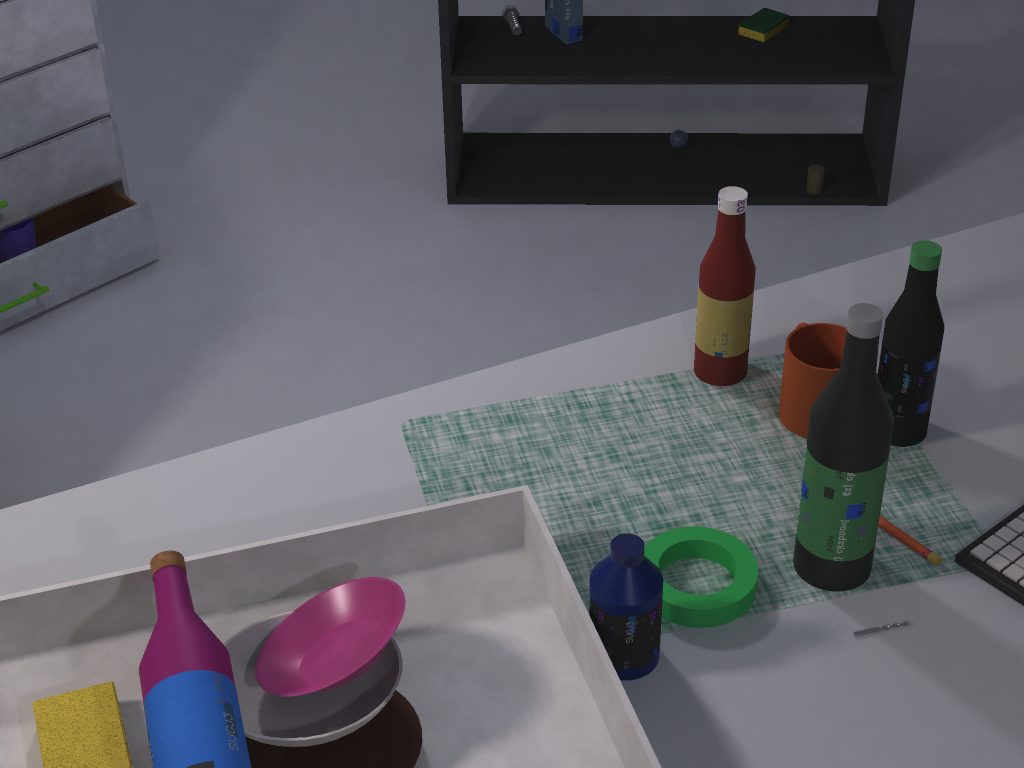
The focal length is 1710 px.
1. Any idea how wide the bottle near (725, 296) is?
0.06 m
